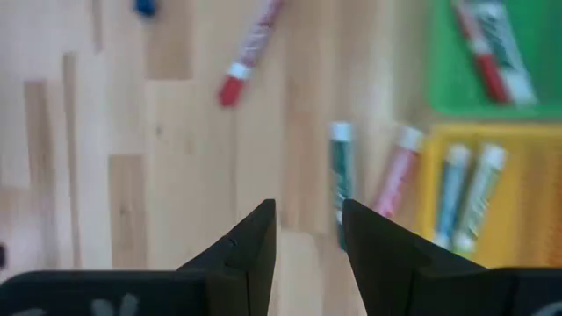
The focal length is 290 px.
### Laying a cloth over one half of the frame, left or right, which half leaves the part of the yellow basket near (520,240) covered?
right

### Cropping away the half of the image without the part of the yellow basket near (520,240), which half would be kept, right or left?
right

